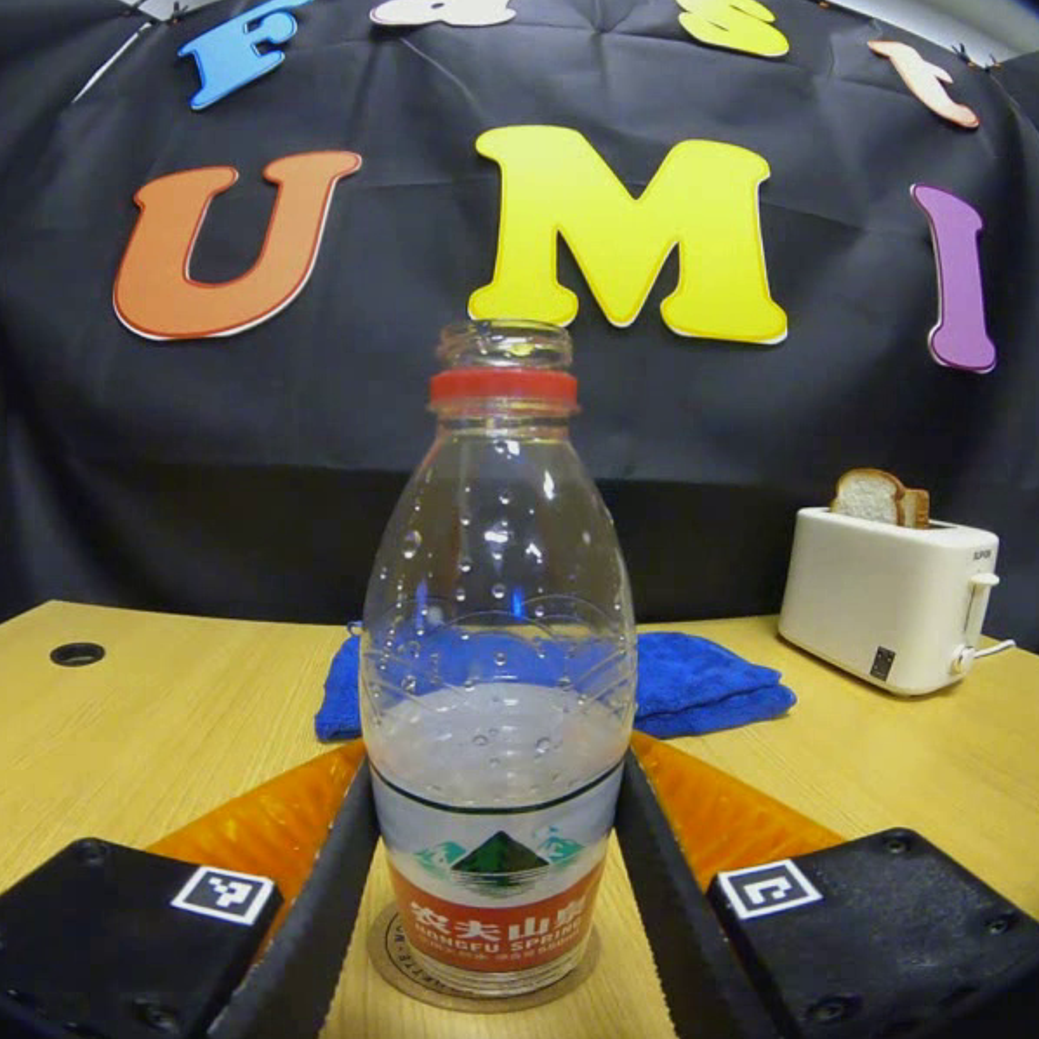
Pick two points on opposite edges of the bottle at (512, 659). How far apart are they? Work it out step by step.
True size ≈ 5.3 cm
Edges: (360, 659), (635, 659)
Apparent size = 635 - 360 = 275 px
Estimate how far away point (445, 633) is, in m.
0.093
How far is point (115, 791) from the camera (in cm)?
21.2
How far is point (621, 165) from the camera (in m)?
0.475
